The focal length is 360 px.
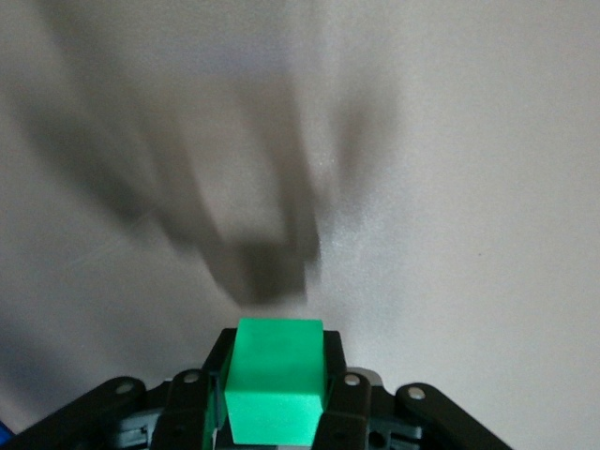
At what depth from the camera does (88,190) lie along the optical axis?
156mm

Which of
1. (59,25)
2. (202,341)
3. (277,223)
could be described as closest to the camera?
(59,25)

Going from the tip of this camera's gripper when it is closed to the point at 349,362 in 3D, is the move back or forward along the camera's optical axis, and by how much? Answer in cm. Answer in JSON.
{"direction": "forward", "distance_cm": 5.5}

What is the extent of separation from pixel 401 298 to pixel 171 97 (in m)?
0.145

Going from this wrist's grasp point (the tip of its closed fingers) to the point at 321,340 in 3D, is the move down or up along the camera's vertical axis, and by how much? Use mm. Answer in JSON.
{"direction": "up", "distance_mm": 19}

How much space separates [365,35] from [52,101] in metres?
0.119

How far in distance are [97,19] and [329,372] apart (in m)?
0.144

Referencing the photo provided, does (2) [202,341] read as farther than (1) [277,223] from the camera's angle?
Yes

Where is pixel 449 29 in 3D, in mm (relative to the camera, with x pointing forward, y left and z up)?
(125, -51, 69)

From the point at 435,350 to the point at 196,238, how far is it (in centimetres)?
15.2

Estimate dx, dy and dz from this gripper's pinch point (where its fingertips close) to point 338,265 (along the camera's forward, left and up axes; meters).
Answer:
(0.016, -0.028, 0.044)

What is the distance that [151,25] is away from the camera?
0.404ft

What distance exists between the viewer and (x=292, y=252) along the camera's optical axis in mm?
175

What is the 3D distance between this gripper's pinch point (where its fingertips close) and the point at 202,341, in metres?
0.065

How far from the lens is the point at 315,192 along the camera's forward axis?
15.8cm

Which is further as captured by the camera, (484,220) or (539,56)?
(484,220)

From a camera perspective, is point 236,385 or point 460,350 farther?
point 460,350

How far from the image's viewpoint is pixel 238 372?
0.129 metres

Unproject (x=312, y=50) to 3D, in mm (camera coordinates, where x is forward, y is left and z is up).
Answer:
(128, -3, 63)

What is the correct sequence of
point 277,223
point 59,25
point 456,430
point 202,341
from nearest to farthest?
point 456,430, point 59,25, point 277,223, point 202,341

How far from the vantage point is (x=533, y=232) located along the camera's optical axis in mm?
171

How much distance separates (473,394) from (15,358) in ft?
0.942

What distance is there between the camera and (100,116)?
140 millimetres

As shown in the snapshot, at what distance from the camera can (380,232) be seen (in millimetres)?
170

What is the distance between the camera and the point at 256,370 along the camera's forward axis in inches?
5.13

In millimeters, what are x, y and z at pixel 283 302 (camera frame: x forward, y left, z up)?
(193, 10, -39)

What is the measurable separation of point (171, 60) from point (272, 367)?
11.7cm
